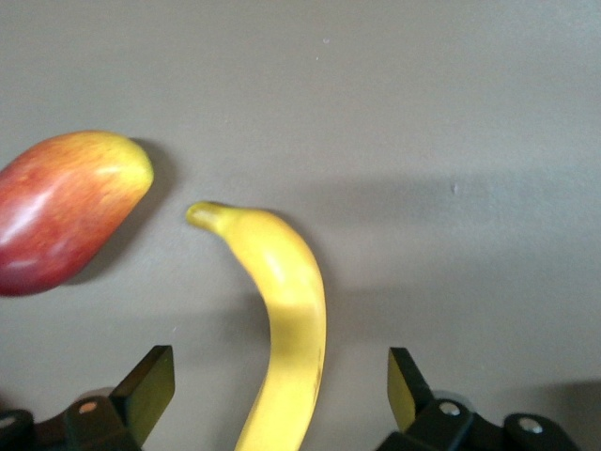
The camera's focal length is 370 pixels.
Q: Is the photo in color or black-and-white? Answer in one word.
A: Color
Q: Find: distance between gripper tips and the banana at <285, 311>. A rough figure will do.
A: Roughly 45 mm
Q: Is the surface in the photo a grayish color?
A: Yes, the surface is a grayish color.
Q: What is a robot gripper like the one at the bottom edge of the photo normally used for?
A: It is used to grasp and hold objects so they can be picked up or moved.
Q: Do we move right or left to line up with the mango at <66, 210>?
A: Left
